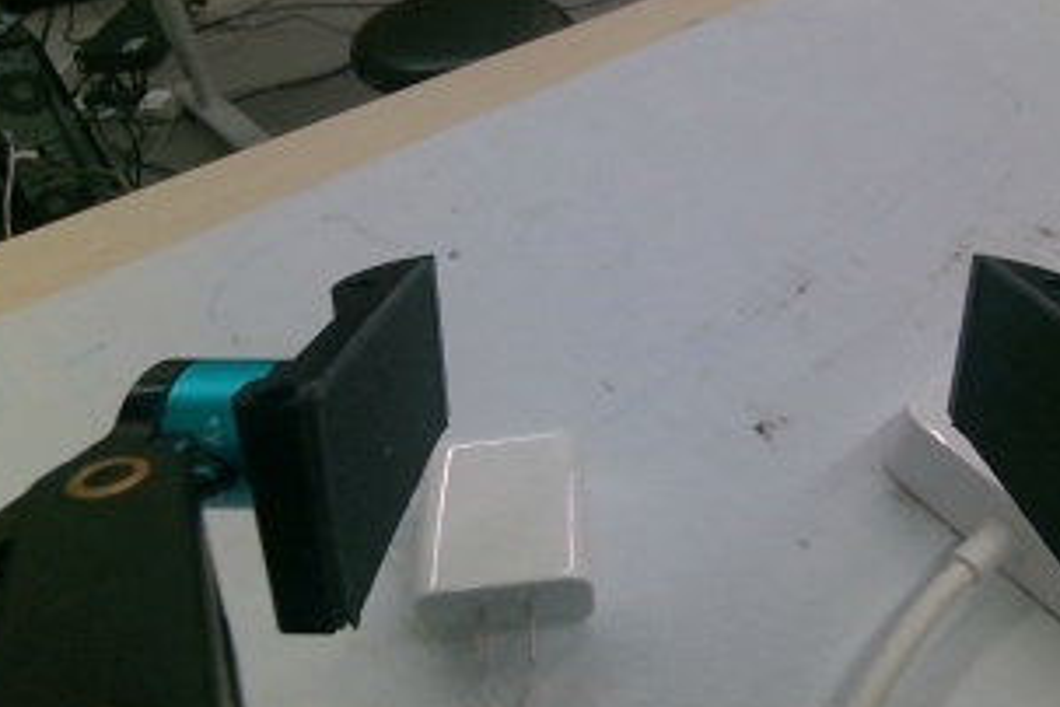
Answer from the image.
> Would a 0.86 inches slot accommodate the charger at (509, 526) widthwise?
Nope
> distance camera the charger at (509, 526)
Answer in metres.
Approx. 0.208 metres
